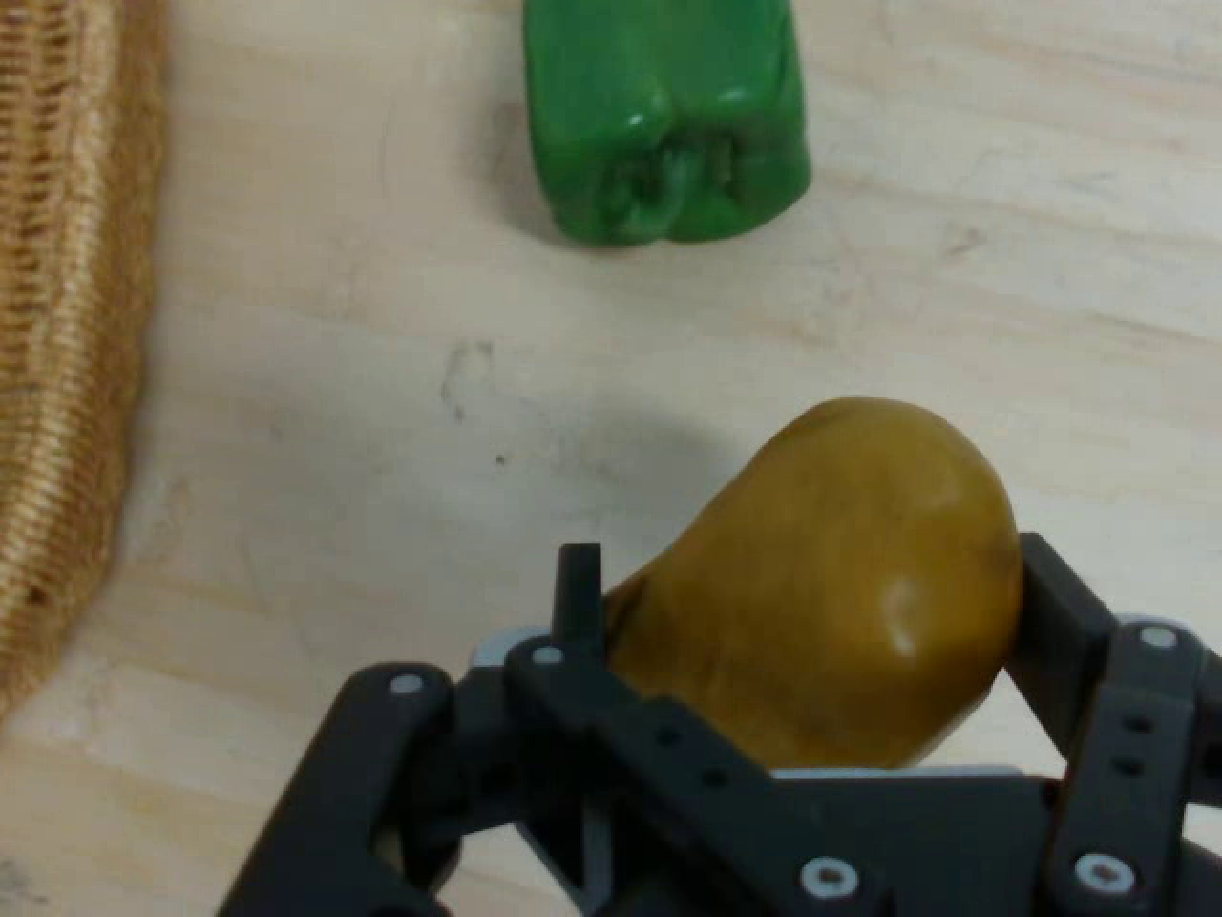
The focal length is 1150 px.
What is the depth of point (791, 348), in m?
0.29
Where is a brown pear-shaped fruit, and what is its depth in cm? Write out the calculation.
Location: (842, 575)
Opposite edges: (726, 486), (955, 727)
Span in the image = √((955 − 726)² + (727 − 486)²) = 332 px
Physical span ≈ 5.1 cm
Distance = focal length × physical span / span in the image = 1150 × 5.1 / 332 = 17.7 cm
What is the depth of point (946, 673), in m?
0.17
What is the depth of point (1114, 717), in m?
0.12
